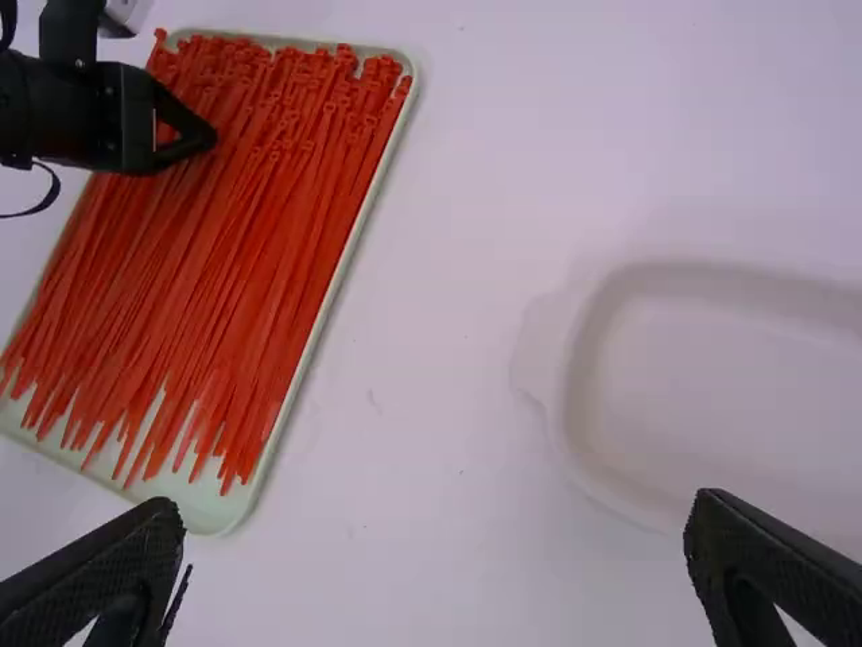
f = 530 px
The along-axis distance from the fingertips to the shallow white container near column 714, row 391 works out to 17.7 cm.
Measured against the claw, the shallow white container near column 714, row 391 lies right.
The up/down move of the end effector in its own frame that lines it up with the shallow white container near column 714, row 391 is 8.5 cm down.
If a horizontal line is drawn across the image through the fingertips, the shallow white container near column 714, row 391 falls above it.
